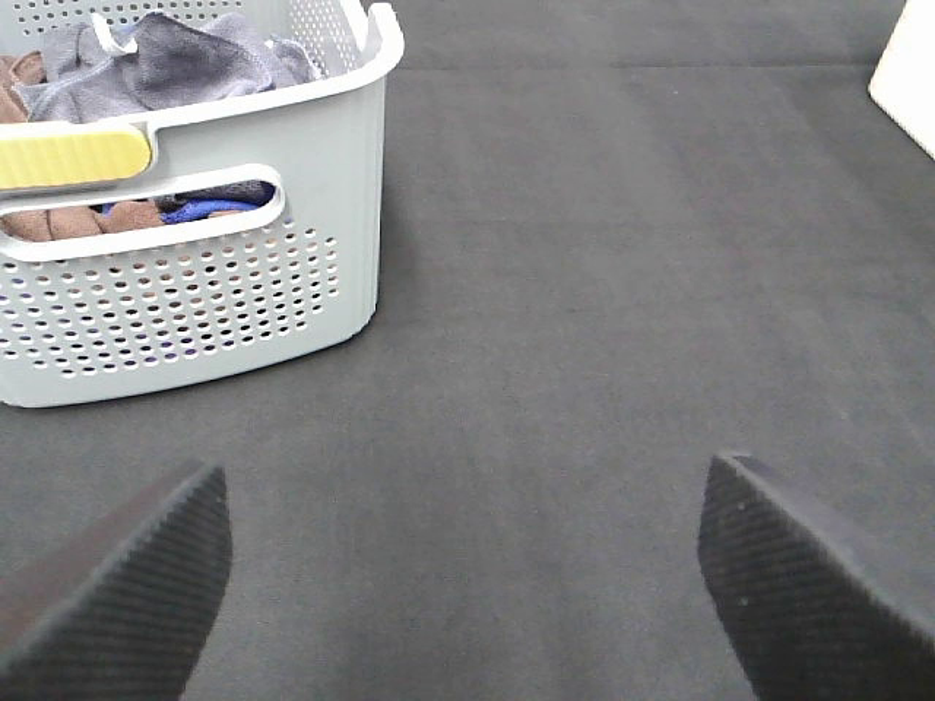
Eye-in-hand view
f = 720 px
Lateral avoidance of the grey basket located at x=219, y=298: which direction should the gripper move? right
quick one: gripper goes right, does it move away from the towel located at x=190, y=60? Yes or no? yes
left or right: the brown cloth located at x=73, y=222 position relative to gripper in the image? left
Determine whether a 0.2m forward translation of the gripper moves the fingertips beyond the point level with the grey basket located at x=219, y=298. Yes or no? no
